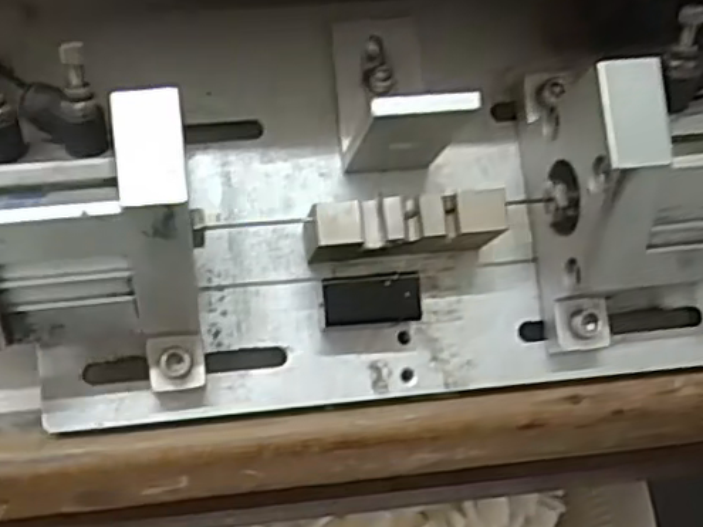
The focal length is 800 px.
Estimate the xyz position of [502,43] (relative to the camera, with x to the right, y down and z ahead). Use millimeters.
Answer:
(60, -89, 347)

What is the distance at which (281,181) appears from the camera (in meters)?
0.321

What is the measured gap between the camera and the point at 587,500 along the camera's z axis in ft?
1.680

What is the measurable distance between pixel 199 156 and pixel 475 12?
0.418 ft

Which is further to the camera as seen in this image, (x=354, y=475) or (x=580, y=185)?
(x=354, y=475)

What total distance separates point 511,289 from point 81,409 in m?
0.175

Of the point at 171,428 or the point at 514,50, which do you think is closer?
the point at 171,428

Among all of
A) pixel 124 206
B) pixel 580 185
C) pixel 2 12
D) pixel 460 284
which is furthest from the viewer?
pixel 2 12

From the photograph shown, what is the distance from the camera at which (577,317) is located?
314 millimetres

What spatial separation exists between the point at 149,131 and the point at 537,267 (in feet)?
0.546

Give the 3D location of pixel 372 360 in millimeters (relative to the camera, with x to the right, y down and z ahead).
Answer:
(8, 38, 313)

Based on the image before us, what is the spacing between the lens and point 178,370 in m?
0.283

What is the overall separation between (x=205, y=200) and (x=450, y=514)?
261 mm

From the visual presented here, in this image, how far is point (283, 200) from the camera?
12.56 inches

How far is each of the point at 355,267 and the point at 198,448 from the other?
3.68 inches

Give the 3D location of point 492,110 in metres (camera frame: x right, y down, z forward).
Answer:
(0.056, -0.061, 0.343)

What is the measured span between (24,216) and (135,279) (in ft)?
0.131

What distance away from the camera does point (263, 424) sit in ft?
1.003

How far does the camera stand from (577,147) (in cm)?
29.4

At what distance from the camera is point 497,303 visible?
0.326 meters

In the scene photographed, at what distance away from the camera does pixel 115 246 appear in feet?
0.818

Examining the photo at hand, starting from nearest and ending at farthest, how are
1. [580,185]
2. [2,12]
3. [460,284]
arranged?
[580,185], [460,284], [2,12]

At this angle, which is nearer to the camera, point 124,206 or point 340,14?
point 124,206
